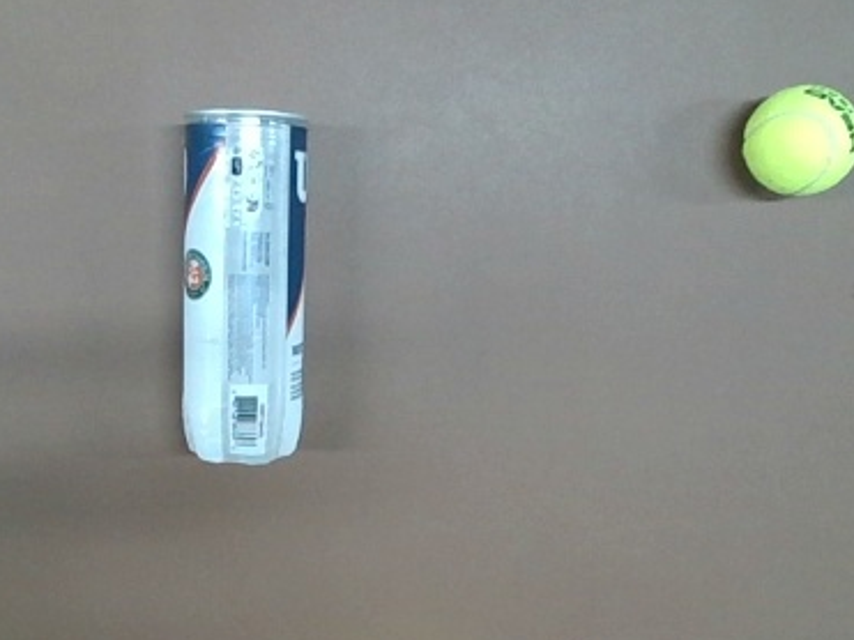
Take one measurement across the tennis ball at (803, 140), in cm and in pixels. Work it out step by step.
Physical span ~ 6.3 cm
Edges: (803, 86), (803, 194)
Apparent span = 194 - 86 = 108 px
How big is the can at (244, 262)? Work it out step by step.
Physical span ~ 19.9 cm
Edges: (243, 461), (246, 111)
Apparent span = sqrt((246 - 243)**2 + (461 - 111)**2) = 350 px
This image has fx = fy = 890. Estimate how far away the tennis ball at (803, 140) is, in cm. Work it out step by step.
Depth = focal length * physical span / apparent span = 890 * 6.3 / 108 = 51.9 cm
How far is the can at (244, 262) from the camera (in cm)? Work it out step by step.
Depth = focal length * physical span / apparent span = 890 * 19.9 / 350 = 50.6 cm
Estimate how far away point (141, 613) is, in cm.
61.9
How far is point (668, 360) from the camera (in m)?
0.594
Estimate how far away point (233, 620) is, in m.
0.621
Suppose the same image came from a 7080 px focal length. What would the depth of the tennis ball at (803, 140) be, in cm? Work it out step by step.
Depth = focal length * physical span / apparent span = 7080 * 6.3 / 108 = 413.0 cm
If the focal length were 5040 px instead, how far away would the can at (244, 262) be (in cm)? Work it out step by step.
Depth = focal length * physical span / apparent span = 5040 * 19.9 / 350 = 286.6 cm
